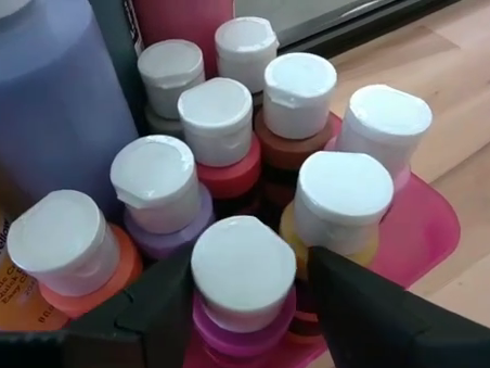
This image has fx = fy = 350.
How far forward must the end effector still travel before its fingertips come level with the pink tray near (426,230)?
2.8 centimeters

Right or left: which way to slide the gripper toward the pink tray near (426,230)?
right

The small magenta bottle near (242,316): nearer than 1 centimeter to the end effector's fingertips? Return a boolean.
false

